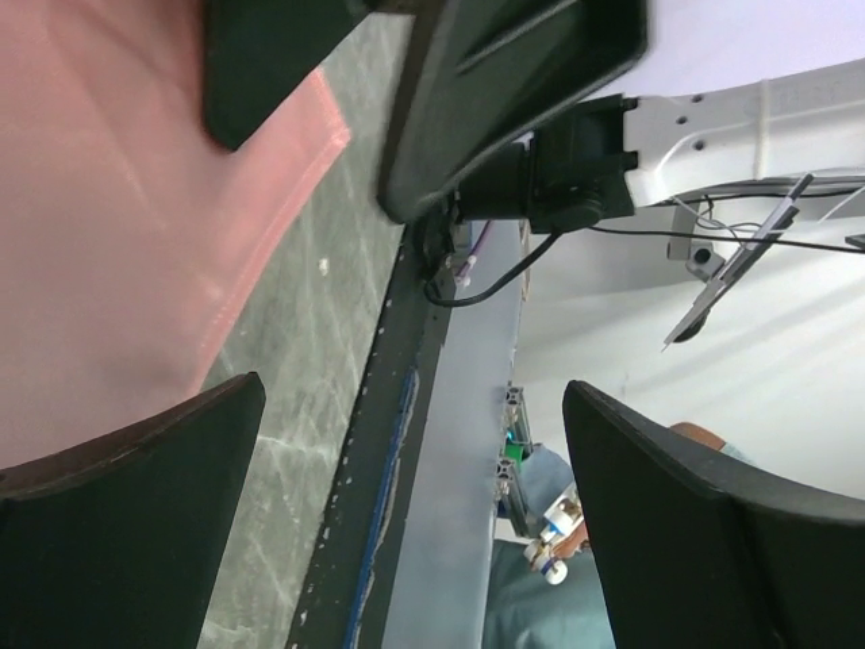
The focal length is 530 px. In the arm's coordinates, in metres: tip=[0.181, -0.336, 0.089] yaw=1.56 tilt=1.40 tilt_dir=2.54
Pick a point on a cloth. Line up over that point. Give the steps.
Cloth: pixel (142, 230)
Going straight down, the gripper lands at: (189, 384)
Gap right in the image ≈ -0.024 m
Gap up in the image ≈ 0.045 m
Image right, in the arm's axes = (cos(yaw), sin(yaw)) = (cos(1.56), sin(1.56)) = (0.011, 1.000)
Image up, in the arm's axes = (-sin(yaw), cos(yaw)) = (-1.000, 0.011)
Move = gap right · image right + gap up · image up = -0.024 · (0.011, 1.000) + 0.045 · (-1.000, 0.011) = (-0.045, -0.024) m
Target = tip + move = (0.181, -0.336) + (-0.045, -0.024) = (0.136, -0.360) m
Distance to move = √((-0.045)² + (-0.024)²) = 0.051 m
Lined up already (within 0.02 m)? 0.051 ≥ 0.02, so no
